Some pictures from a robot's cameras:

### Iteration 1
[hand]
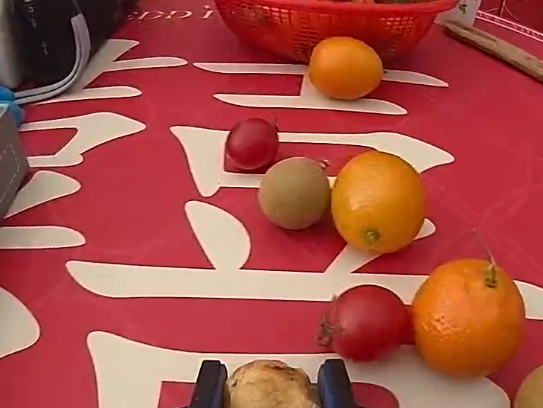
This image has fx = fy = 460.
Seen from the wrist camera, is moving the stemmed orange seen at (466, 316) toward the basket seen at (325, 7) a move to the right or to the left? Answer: left
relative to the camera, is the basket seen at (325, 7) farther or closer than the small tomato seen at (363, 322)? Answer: farther
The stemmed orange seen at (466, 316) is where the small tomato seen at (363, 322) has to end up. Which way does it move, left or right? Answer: right
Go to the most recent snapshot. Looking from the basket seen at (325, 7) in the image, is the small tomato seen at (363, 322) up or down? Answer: down
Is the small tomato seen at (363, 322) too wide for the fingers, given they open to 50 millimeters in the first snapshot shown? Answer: no

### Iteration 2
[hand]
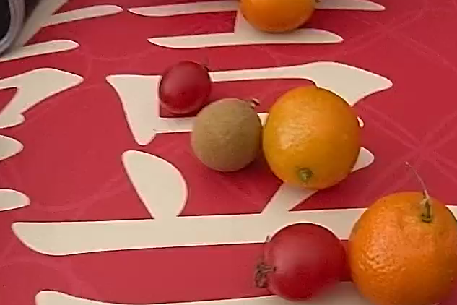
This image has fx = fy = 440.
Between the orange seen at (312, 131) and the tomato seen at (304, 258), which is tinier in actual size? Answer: the tomato
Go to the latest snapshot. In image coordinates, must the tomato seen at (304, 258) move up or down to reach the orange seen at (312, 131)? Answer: up
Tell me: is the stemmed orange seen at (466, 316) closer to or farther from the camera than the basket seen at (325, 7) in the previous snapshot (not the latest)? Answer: closer
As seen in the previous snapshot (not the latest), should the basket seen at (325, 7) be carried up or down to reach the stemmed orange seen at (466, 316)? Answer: down
